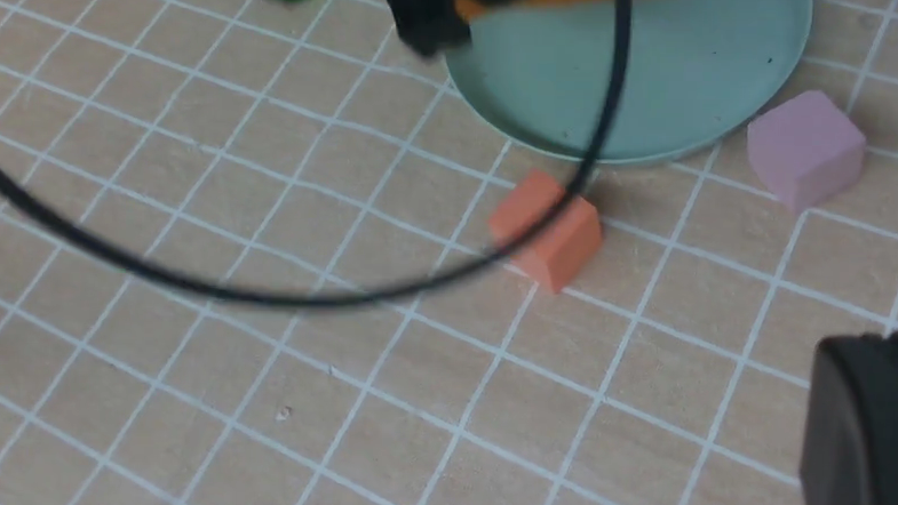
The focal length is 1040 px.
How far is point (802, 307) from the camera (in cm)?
45.3
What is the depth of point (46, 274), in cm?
55.5
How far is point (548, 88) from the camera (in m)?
0.545
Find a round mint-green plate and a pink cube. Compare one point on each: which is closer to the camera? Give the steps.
Round mint-green plate: at (717, 43), depth ≈ 53.5 cm
Pink cube: at (804, 137), depth ≈ 45.8 cm
Depths: 45.8 < 53.5
Answer: pink cube
